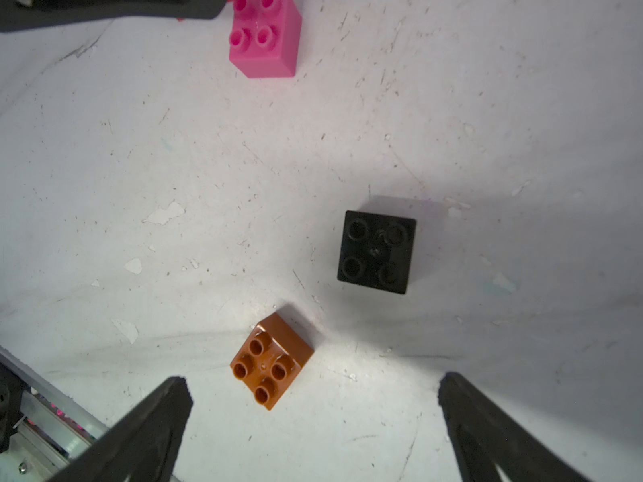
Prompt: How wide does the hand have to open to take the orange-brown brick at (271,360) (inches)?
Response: Approx. 1.2 in

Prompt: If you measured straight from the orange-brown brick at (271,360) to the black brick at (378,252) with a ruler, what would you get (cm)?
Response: Approx. 7.7 cm

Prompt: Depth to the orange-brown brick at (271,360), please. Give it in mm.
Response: Approx. 142 mm

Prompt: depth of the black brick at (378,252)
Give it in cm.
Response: Approx. 12.1 cm

